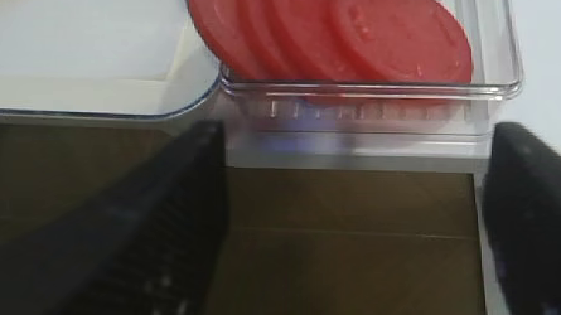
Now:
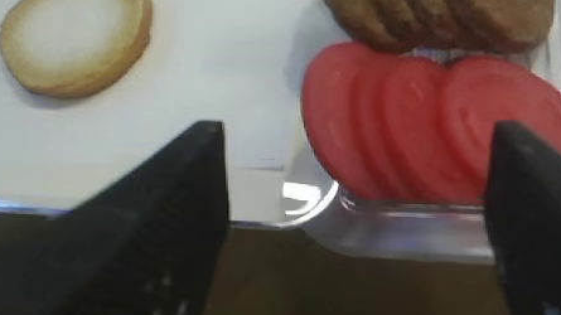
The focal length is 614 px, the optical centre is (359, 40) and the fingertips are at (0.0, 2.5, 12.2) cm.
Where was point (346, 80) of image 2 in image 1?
out of view
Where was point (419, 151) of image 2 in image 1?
[305, 36]
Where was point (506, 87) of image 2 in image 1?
[396, 0]
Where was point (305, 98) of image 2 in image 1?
out of view
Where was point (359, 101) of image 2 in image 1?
out of view
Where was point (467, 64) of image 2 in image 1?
out of view
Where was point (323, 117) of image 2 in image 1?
out of view
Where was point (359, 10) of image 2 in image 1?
out of view
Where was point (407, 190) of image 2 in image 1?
[291, 69]
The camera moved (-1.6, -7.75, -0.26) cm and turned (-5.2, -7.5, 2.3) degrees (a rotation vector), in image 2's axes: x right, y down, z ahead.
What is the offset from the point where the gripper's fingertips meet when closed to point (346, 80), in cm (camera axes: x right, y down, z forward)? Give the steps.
In image 1: out of view, so can't triangulate
Depth by eye ~ 29.3 cm
Right of the camera = (x - centre x) * depth / focal length = (346 - 359) * 29.3 / 614 = -0.6 cm
Down from the camera = (y - centre y) * depth / focal length = (80 - 40) * 29.3 / 614 = 1.9 cm
Offset = (right, down, depth) - fingertips = (-0.6, 1.9, 29.3) - (0.0, 2.5, 12.2) = (-0.6, -0.6, 17.1) cm
Between the fingers? no
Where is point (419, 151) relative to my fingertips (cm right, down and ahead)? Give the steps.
In image 1: (305, 36)
Lens distortion: small
Corrected for the turn = (305, 36) rotated by (5.2, 7.5, -2.3) degrees = (384, -19)
Disparity in y = -19 - 151 = -170 px
Pixels from centre = -19 - 40 = -59 px
Depth = (focal length * move down - pixels from centre * move ahead) / disparity = (614 * (-7.75) - (-59) * (-0.26)) / (-170) = (-4758.5 - 15.34) / (-170) = -4773.84 / (-170) = 28.1 cm
Right of the camera = (x - centre x) * depth / focal length = (419 - 359) * 28.1 / 614 = 2.7 cm
Down from the camera = (y - centre y) * depth / focal length = (151 - 40) * 28.1 / 614 = 5.1 cm
Offset = (right, down, depth) - fingertips = (2.7, 5.1, 28.1) - (0.0, 2.5, 12.2) = (2.7, 2.6, 15.9) cm
Between the fingers? no
